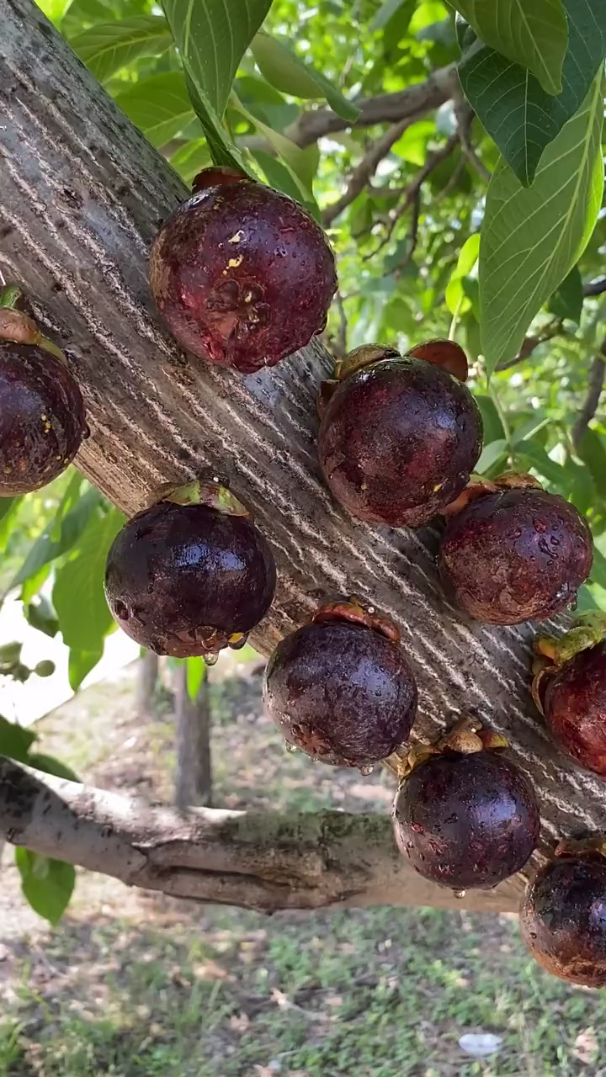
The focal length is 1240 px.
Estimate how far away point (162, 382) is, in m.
0.436
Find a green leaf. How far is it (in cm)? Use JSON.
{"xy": [539, 229], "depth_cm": 46.9}
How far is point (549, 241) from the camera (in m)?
0.468
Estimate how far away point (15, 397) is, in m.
0.394
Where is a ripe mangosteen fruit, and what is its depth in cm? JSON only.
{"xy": [241, 272], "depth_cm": 39.4}
